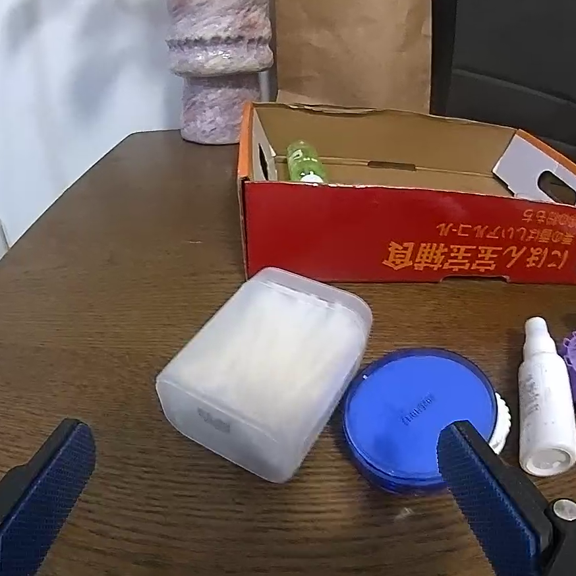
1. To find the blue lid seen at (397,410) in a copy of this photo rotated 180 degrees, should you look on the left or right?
Left
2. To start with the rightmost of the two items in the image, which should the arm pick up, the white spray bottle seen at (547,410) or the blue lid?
The white spray bottle
